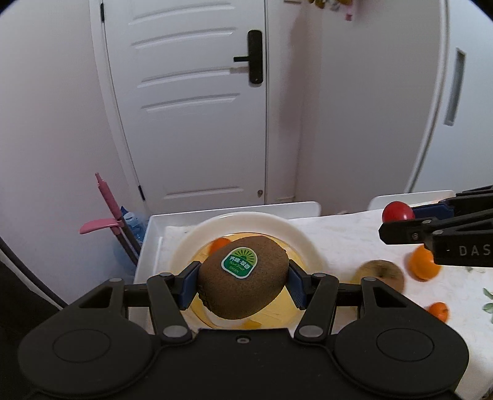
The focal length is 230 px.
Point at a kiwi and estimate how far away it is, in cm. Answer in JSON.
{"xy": [243, 277], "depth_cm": 12.0}
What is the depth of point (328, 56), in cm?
69.3
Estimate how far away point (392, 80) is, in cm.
41.6
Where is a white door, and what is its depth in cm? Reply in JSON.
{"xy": [197, 102], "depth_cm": 101.8}
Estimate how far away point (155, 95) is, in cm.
96.0
